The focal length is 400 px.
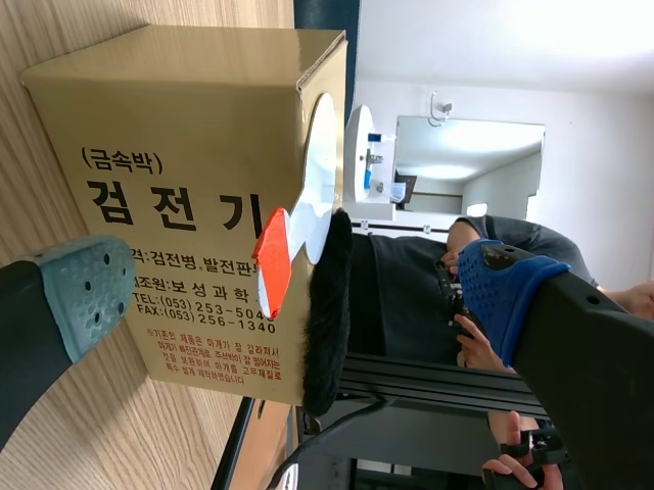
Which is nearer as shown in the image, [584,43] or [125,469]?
[125,469]

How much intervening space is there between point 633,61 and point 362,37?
1.403 meters

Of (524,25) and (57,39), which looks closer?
(57,39)

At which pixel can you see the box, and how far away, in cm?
(184, 153), 14.4 cm

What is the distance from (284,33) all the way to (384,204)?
7.326 feet

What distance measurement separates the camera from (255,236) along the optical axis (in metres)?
0.160

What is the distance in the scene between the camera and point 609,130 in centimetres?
241.9

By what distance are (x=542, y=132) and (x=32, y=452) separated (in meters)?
2.851

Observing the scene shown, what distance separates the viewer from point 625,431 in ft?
0.209

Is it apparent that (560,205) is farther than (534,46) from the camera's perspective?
Yes

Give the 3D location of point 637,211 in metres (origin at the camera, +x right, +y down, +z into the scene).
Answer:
(1.864, -0.189, 2.417)

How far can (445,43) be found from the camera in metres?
2.083

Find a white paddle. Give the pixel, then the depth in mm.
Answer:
(310, 194), 148 mm

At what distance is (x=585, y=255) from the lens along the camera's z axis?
8.141 feet

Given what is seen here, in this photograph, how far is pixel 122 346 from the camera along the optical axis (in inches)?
8.50

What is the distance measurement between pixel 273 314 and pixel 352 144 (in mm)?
2298

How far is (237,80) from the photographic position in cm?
12.9

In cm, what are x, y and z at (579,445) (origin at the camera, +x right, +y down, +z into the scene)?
(4.6, 3.8, 7.4)

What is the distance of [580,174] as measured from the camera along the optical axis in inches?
96.87
